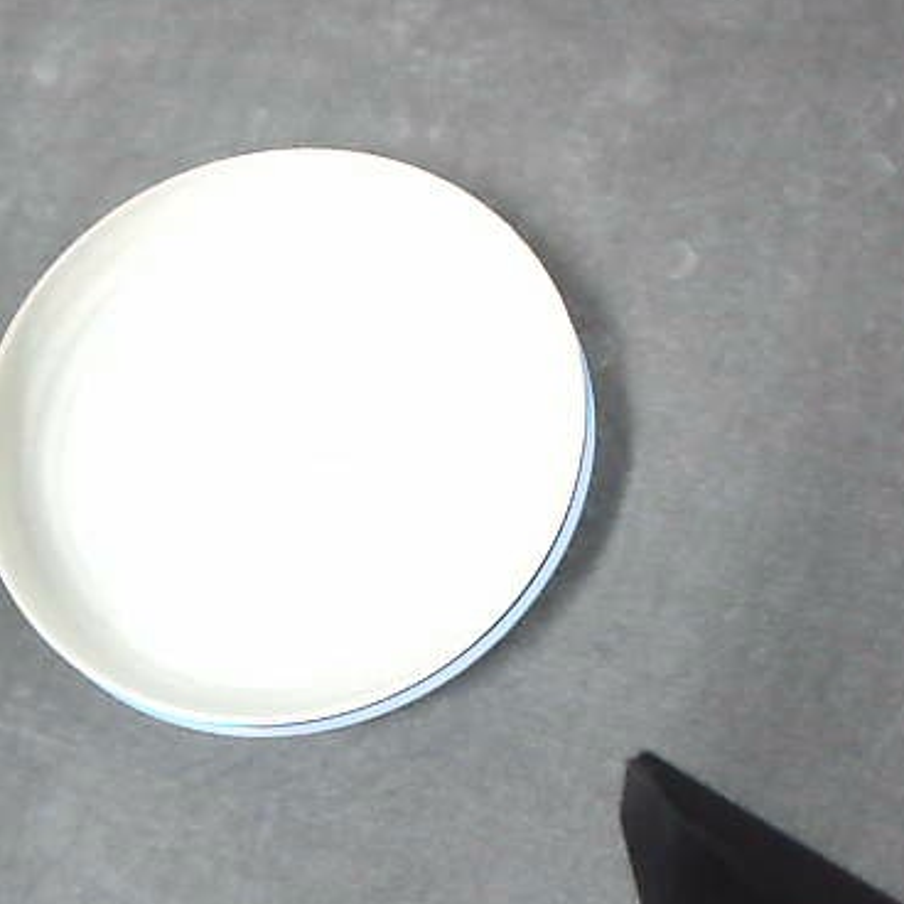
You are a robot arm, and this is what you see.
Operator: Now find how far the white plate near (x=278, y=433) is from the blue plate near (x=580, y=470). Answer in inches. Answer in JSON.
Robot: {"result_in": 4.3}
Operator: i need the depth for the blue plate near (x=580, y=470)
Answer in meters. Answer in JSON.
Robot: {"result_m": 0.336}
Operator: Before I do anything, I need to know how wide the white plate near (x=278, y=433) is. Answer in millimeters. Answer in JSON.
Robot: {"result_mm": 203}
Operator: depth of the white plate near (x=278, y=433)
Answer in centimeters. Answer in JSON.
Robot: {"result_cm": 39.0}
